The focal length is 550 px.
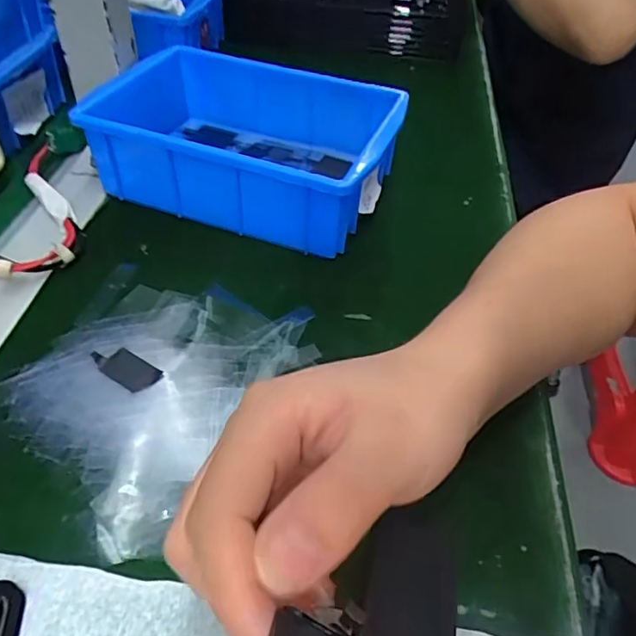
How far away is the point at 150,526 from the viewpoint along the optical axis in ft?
0.788

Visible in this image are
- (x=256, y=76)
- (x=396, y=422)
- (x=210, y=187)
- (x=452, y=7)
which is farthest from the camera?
(x=452, y=7)

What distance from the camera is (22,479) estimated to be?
0.828ft

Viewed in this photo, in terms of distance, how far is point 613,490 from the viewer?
104.7 centimetres

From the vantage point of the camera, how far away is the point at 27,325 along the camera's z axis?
31.0 centimetres

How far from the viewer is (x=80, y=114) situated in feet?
1.150

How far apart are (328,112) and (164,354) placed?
0.732 ft

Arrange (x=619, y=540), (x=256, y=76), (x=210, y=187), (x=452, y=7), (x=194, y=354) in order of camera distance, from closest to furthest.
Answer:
(x=194, y=354) < (x=210, y=187) < (x=256, y=76) < (x=452, y=7) < (x=619, y=540)

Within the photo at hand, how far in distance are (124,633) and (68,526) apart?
0.053 metres

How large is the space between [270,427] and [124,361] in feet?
0.555

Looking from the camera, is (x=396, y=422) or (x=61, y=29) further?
(x=61, y=29)

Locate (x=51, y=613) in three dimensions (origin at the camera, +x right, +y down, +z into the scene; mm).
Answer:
(-105, 116, 216)

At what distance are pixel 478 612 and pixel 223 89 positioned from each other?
39.1 cm

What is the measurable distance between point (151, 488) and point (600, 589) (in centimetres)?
34.2

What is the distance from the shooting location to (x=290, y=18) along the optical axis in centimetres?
58.6

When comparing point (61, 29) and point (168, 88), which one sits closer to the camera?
point (61, 29)

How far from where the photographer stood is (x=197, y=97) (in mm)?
443

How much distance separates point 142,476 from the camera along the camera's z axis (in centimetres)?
25.5

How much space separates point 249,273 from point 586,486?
97.2 centimetres

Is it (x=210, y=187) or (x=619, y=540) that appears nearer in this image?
(x=210, y=187)

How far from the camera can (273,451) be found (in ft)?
0.499

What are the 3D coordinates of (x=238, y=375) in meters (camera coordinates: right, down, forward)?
(-0.043, 0.031, 0.297)

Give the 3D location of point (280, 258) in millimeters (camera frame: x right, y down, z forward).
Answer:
(-24, -38, 357)
